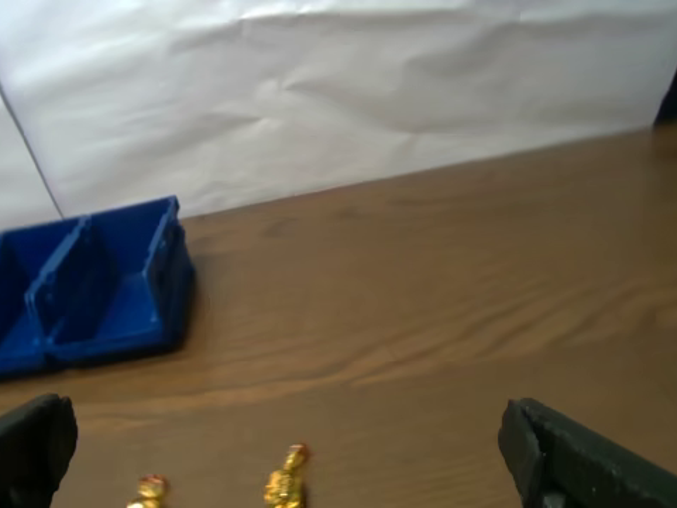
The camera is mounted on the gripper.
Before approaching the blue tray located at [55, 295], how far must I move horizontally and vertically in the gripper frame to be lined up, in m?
left by 0.202m / down by 0.135m
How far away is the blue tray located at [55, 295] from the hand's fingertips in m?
0.345m
